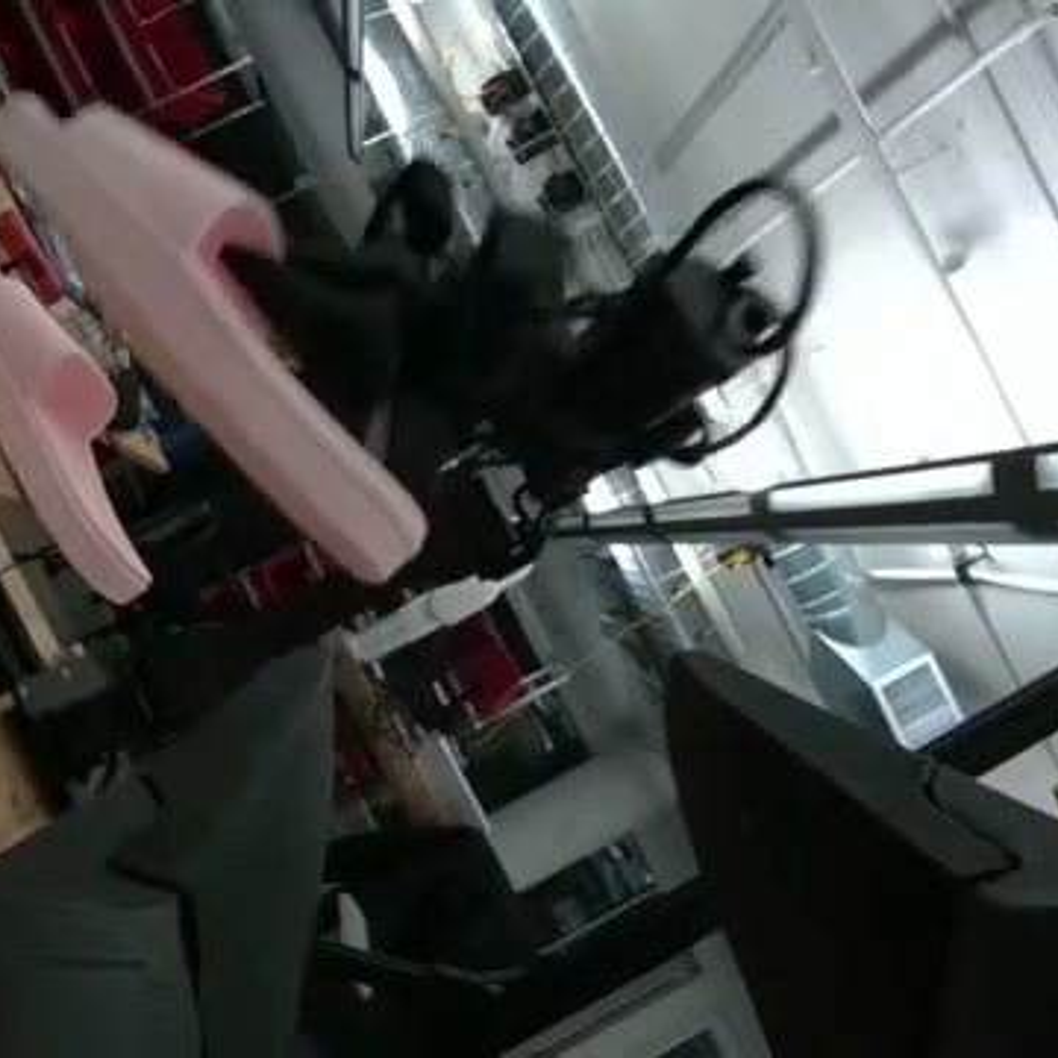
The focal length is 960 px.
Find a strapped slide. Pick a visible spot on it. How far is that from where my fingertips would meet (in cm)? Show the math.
Where the fingertips would meet: at (505, 704), depth ≈ 11.0 cm
Strapped slide: at (148, 207), depth ≈ 33.9 cm
Forward = object depth − fingertip depth = 33.9 − 11.0 = 22.9 cm
Right of the fingertips ≈ -10.6 cm
Down from the fingertips ≈ -13.7 cm
Distance = √(forward² + right² + down²) = √(22.9² + (-10.6)² + (-13.7)²) = 28.7 cm
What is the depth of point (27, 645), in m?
0.798
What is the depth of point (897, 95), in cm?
279.1
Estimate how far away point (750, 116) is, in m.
3.366
